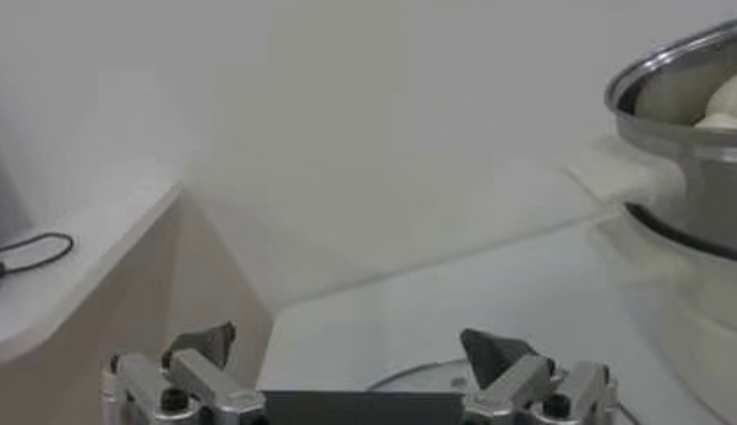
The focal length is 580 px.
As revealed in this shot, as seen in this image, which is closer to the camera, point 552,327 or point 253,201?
point 552,327

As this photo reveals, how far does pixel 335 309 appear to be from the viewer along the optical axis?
2.326 ft

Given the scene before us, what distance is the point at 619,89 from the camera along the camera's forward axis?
1.422 feet

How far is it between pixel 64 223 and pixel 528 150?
1.883ft

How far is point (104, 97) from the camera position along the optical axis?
2.278 feet

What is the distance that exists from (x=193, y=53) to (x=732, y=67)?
0.541 m

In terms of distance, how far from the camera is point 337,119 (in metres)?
0.695

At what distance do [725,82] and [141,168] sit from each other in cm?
62.2

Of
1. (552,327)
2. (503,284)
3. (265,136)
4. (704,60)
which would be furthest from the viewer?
(265,136)

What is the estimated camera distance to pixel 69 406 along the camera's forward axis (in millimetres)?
814

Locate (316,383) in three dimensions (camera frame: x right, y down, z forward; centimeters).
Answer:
(-5.3, 16.9, 57.8)

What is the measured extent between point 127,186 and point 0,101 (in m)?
0.192

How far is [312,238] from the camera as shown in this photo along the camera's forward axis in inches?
29.06

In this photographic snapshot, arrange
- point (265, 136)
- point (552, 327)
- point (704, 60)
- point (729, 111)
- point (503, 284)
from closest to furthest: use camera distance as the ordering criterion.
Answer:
point (729, 111) < point (704, 60) < point (552, 327) < point (503, 284) < point (265, 136)

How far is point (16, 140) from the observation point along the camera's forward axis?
0.713 m

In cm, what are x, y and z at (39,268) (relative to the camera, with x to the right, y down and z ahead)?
(-32.0, 5.5, 54.2)

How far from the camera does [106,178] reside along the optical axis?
72.4cm

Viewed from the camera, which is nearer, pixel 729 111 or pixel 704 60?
pixel 729 111

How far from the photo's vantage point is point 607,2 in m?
0.651

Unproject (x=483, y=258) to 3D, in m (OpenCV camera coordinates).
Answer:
(0.138, 0.055, 0.719)

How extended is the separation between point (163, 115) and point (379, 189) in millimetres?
283

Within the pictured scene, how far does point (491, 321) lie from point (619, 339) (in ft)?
0.398

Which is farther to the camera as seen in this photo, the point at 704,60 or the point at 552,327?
the point at 552,327
